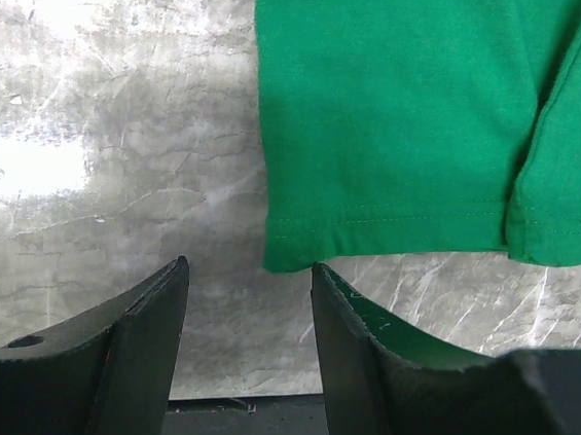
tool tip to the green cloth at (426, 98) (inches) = 4
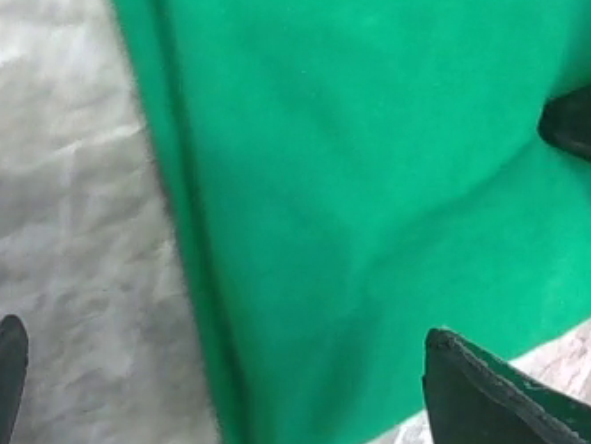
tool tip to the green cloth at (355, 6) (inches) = 4
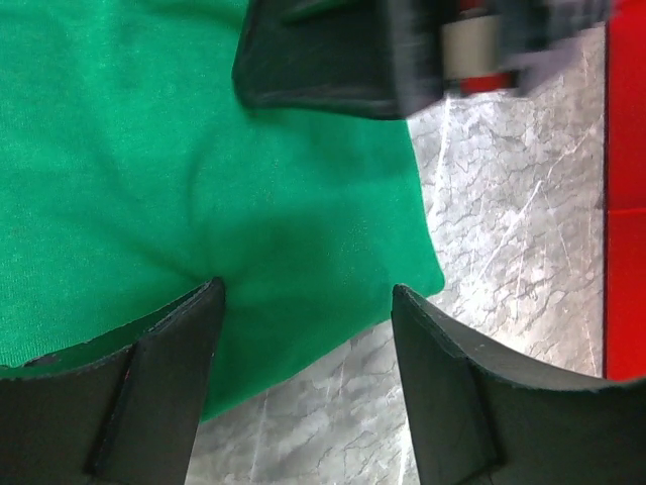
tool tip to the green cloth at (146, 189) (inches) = 3
